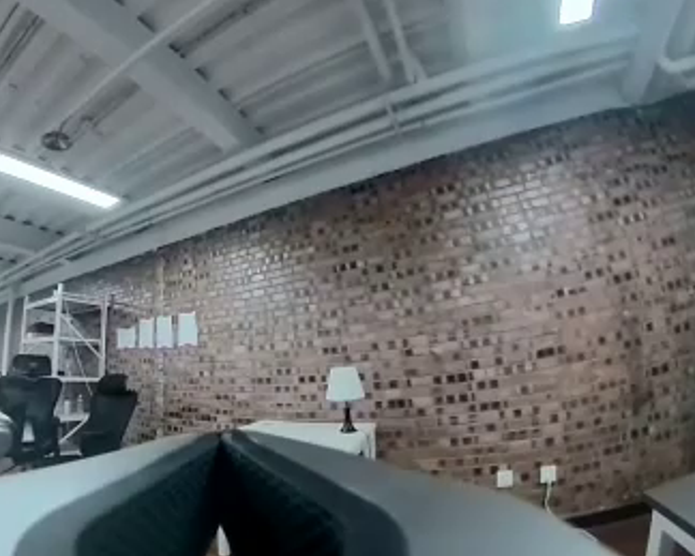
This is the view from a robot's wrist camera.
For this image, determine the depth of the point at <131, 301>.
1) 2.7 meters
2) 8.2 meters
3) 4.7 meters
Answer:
1
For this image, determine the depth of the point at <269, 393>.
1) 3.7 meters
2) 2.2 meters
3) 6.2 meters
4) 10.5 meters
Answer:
2
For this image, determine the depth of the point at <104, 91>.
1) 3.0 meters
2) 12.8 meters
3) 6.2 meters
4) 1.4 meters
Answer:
4
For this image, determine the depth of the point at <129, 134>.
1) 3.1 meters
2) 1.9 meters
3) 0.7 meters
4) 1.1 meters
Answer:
2
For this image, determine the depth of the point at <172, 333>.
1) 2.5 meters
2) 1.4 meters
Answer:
1
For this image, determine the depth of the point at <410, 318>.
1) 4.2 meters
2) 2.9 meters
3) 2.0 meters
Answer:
3
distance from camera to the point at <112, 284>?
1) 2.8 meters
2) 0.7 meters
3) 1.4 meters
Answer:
1
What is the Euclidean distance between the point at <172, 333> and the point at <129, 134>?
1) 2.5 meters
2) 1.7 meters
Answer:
2
